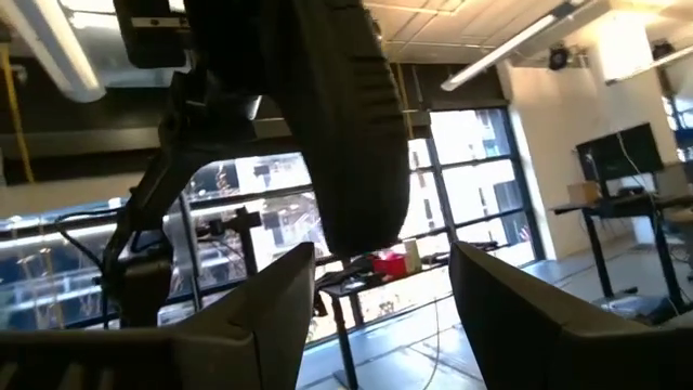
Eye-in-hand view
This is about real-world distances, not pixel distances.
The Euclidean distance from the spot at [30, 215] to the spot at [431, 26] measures 390 cm.
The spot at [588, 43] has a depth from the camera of 475 cm.
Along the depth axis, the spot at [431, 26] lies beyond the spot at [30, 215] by 83 cm.
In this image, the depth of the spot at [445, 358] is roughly 280 cm.
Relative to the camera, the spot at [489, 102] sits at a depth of 461 cm.
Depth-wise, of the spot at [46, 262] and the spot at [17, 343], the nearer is the spot at [17, 343].
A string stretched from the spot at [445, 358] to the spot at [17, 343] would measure 315 cm.
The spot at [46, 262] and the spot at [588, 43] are 656 cm apart.
